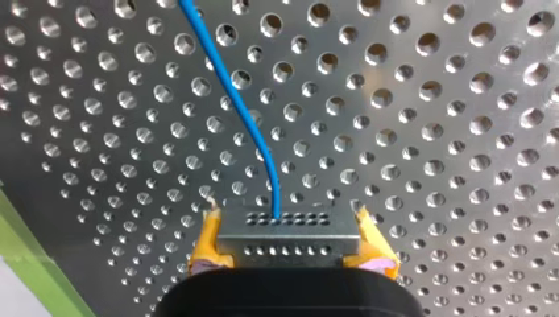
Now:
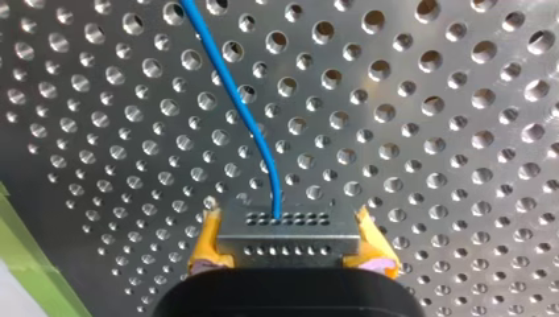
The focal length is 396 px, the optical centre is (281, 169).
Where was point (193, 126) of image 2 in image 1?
[187, 112]
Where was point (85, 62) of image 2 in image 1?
[77, 48]
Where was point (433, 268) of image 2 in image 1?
[430, 257]
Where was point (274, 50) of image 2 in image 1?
[269, 33]
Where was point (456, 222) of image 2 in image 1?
[454, 210]
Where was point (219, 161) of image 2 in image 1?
[214, 149]
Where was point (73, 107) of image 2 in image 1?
[65, 94]
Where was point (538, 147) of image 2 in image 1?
[537, 132]
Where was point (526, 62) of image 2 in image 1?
[525, 45]
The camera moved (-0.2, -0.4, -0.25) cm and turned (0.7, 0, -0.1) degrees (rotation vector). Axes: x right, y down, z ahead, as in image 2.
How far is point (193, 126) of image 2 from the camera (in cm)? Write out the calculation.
Same point in image 1: (187, 112)
Lens distortion: small
With the camera's turn undone = (187, 112) rotated by (-0.7, 0, 0.1) degrees = (187, 117)
Parallax in y = 117 − 126 = -9 px, too small to triangulate
Depth ≈ 19.9 cm
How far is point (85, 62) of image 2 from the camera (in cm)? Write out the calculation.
Same point in image 1: (77, 48)
Lens distortion: small
With the camera's turn undone = (77, 48) rotated by (-0.7, 0, 0.1) degrees = (78, 53)
Parallax in y = 53 − 62 = -9 px, too small to triangulate
Depth ≈ 18.9 cm
